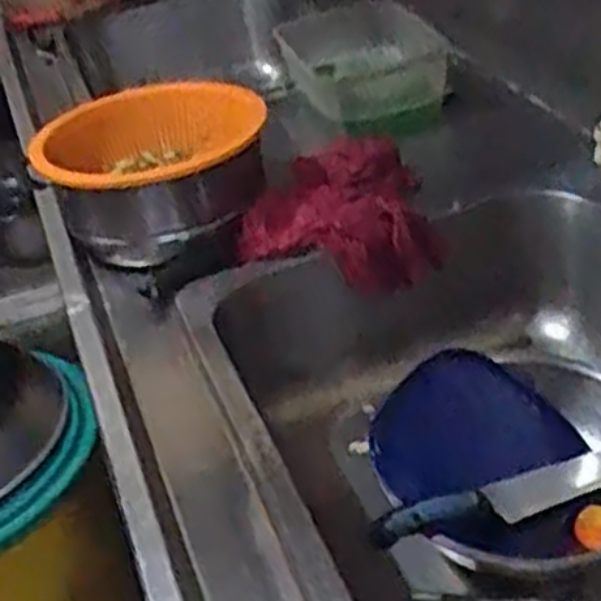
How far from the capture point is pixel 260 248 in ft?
3.328

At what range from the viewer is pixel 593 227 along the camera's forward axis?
1036mm

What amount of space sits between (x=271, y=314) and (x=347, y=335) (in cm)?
9.3

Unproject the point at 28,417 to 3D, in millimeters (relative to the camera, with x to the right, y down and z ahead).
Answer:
(-336, 146, 1192)

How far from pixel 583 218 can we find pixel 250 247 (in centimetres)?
37.1

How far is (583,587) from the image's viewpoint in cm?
82.3

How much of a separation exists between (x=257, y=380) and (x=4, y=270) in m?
1.366

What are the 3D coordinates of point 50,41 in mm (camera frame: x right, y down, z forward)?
(-450, -468, 1764)

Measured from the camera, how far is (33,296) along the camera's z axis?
7.387 feet

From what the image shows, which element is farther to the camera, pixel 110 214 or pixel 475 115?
pixel 475 115

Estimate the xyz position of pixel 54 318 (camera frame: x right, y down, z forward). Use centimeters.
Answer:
(-56.6, 4.4, 222.5)

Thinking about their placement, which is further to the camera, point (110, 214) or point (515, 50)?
point (515, 50)

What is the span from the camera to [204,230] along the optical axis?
106.1cm

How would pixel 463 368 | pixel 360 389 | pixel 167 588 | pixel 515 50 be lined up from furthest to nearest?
pixel 515 50 → pixel 360 389 → pixel 463 368 → pixel 167 588

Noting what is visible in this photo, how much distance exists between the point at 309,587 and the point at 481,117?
85.3 cm

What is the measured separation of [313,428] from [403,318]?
0.160 metres

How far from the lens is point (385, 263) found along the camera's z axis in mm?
1042

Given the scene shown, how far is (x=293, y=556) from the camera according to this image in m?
0.662

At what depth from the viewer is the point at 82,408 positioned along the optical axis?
1.194 meters

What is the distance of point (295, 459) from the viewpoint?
1.029 m

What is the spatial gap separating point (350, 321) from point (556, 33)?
0.540 meters

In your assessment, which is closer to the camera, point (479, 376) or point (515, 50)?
point (479, 376)

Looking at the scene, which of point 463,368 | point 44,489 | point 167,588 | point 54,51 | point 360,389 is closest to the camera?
point 167,588
